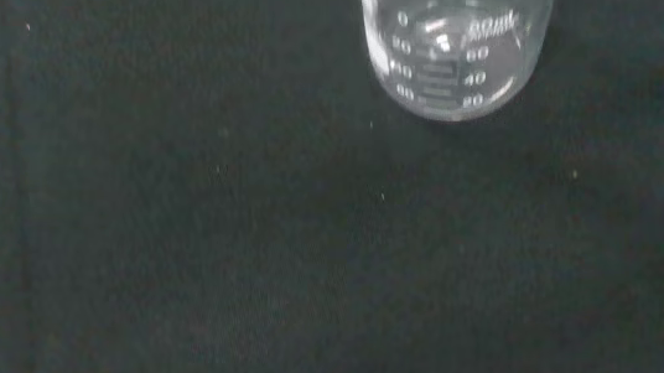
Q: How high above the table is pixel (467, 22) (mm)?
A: 51
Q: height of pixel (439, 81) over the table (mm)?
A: 23
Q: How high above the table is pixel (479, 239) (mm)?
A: 0
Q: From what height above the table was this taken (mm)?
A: 205
